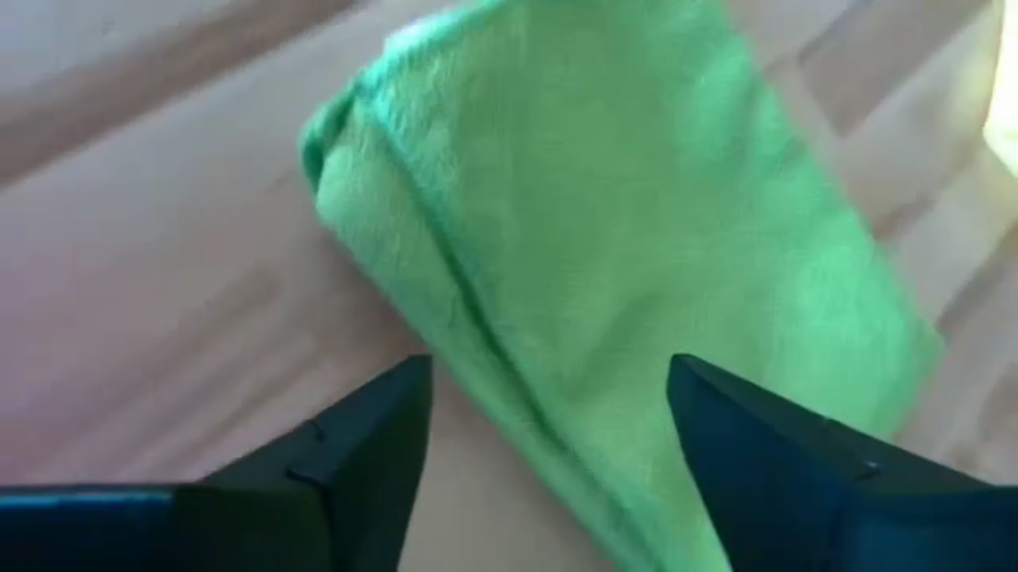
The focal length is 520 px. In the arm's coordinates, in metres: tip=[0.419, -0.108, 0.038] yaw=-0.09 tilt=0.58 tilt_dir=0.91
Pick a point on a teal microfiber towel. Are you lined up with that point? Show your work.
Teal microfiber towel: pixel (578, 197)
Going straight down, the gripper lands at: (499, 375)
Error right in the picture ~ 0.027 m
Error up in the picture ~ 0.057 m
Picture right, in the arm's axes = (cos(yaw), sin(yaw)) = (cos(-0.09), sin(-0.09)) = (0.996, -0.090)
Picture up, in the arm's axes = (-sin(yaw), cos(yaw)) = (0.090, 0.996)
Move = error right * picture right + error up * picture up = 0.027 * (0.996, -0.090) + 0.057 * (0.090, 0.996) = (0.032, 0.054) m
New position = tip + move = (0.419, -0.108) + (0.032, 0.054) = (0.451, -0.054) m
Length of the move = sqrt(0.032**2 + 0.054**2) = 0.063 m
Lined up (within 0.02 m)? 0.063 >= 0.02, so no
